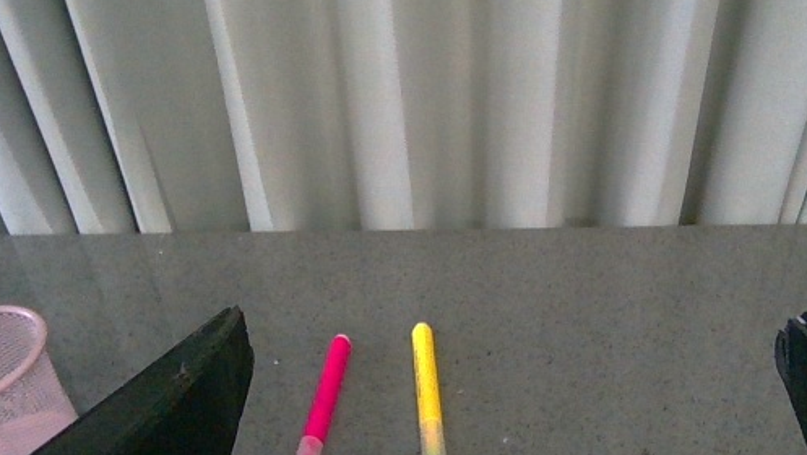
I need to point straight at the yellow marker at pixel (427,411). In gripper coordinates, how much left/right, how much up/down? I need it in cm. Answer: left: 2.5 cm, then down: 28.6 cm
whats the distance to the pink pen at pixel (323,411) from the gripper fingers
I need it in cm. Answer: 38.2 cm
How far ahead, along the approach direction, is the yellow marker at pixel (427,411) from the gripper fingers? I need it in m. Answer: 0.229 m
